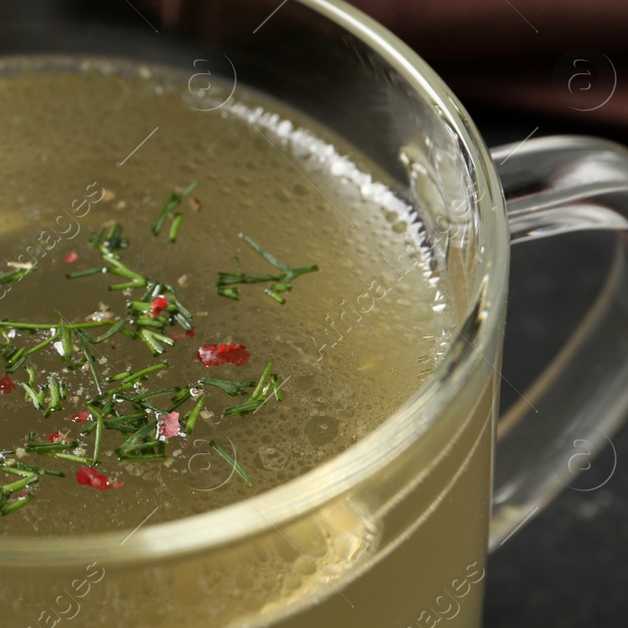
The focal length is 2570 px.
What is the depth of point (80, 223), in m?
0.27
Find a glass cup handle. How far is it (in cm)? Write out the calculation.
Position in the image: (612, 319)
Endpoints: (500, 544), (624, 149)
Apparent size = sqrt((624 - 500)^2 + (544 - 149)^2) = 414 px
Actual size: about 4.6 cm
Depth = focal length * actual size / apparent size = 2570 * 4.6 / 414 = 28.6 cm
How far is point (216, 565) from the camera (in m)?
0.22
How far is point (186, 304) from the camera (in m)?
0.26
